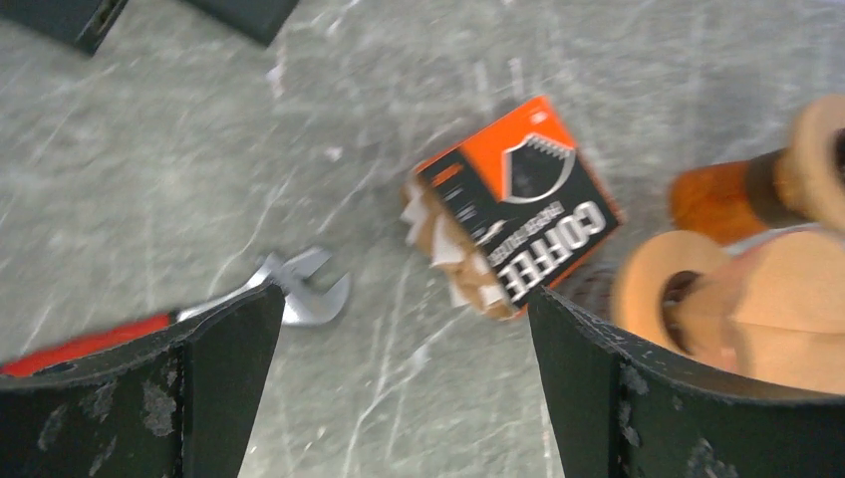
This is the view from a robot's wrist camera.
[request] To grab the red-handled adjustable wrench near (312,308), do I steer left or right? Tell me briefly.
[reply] Left for the red-handled adjustable wrench near (312,308).
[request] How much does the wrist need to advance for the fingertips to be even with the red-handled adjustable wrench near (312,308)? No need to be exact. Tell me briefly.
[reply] 0.08 m from the fingertips.
